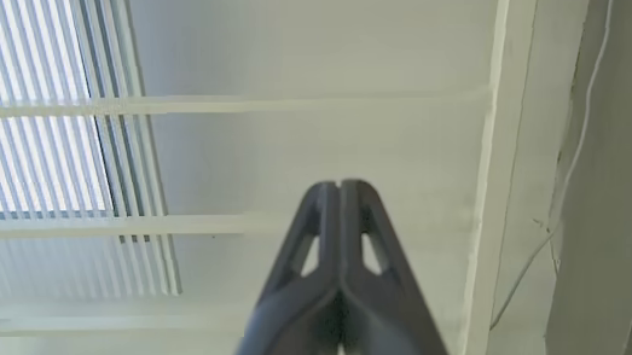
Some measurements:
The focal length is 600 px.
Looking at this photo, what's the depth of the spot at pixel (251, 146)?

Depth: 104.6 centimeters.

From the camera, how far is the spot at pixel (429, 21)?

Somewhere near 94.3 centimeters.

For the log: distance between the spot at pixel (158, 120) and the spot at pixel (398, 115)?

The distance is about 41.2 centimeters.

